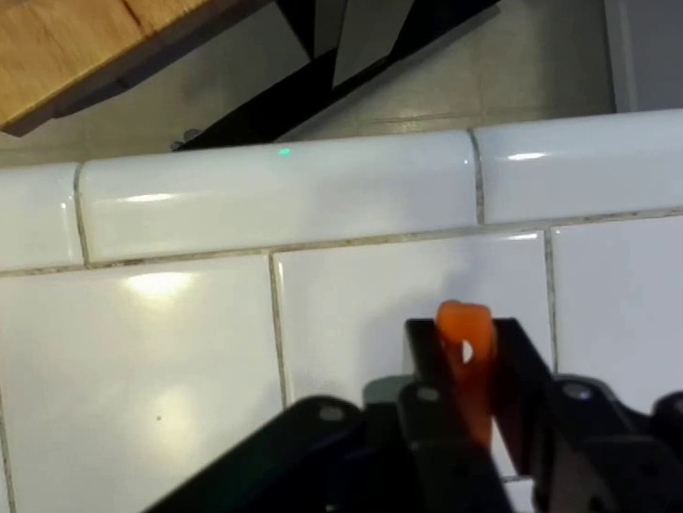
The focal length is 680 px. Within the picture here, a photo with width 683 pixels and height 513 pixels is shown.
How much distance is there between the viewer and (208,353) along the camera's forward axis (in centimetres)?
27.2

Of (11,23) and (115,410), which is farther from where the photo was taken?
(11,23)

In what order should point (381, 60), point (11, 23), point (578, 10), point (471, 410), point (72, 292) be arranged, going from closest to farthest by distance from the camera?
point (471, 410), point (72, 292), point (11, 23), point (381, 60), point (578, 10)

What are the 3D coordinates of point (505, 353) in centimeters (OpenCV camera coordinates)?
(3.6, 2.1, 14.9)

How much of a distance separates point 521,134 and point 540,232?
40mm

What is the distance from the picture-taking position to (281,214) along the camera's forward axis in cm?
27.2

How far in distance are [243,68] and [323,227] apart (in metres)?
1.054

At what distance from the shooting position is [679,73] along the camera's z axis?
3.167 feet

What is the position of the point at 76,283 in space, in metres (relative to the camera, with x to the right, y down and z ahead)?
(-0.105, 0.011, 0.271)

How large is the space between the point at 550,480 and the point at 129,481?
0.653ft

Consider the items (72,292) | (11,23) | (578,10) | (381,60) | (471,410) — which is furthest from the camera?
(578,10)

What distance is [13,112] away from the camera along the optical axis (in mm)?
396

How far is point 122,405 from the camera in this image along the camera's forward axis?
0.891 ft

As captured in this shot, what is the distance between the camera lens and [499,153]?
0.275 metres

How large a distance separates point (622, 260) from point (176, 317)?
0.181 metres

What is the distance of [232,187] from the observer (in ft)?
0.892

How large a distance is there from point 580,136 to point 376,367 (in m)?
0.124

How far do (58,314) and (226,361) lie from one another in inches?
2.72

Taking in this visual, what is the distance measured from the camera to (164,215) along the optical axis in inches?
10.66

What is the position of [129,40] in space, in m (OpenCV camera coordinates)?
(-0.122, -0.124, 0.399)

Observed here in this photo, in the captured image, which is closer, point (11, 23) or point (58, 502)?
point (58, 502)

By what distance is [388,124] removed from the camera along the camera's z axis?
127.7 cm

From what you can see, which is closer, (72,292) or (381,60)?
(72,292)
